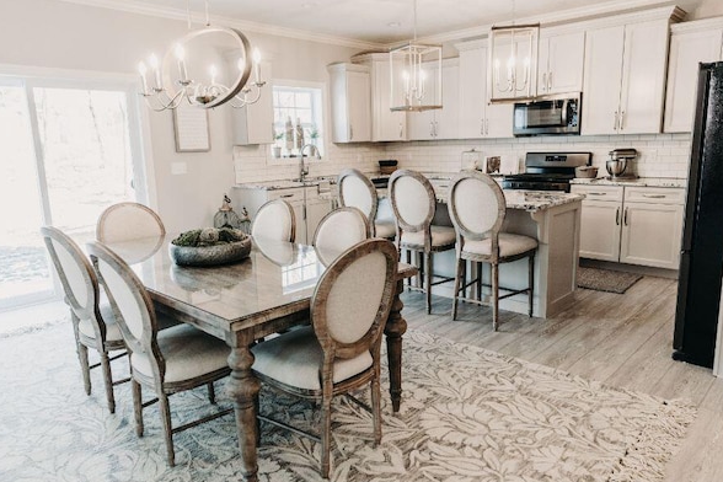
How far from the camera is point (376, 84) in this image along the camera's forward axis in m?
6.85

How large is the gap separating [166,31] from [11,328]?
3.10 metres

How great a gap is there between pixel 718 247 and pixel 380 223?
259 cm

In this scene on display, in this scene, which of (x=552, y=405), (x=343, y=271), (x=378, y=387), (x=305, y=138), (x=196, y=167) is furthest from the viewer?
(x=305, y=138)

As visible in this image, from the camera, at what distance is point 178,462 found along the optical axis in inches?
89.8

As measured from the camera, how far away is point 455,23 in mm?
6154

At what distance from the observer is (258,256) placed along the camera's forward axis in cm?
293

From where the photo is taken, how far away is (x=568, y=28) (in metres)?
5.51

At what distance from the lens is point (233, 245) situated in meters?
2.70

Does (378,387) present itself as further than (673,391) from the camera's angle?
No

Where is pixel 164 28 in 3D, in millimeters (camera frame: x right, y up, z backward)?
(-1958, 2104, -5154)

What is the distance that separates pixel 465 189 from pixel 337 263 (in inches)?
82.1

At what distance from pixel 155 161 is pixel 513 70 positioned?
11.6 ft

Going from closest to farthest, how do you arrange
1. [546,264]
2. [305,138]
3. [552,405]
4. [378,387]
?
[378,387]
[552,405]
[546,264]
[305,138]

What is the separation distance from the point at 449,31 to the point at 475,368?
4.82 m

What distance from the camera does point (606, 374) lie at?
3050 mm

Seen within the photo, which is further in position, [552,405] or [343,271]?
[552,405]

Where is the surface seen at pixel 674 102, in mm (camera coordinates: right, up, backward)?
(3017, 1334, -5021)

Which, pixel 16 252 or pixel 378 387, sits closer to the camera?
pixel 378 387

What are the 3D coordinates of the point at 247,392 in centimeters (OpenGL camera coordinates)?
(-43, -58, -197)

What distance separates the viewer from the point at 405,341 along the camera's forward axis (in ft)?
11.8

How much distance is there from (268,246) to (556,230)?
2.20 meters

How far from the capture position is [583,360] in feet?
10.6
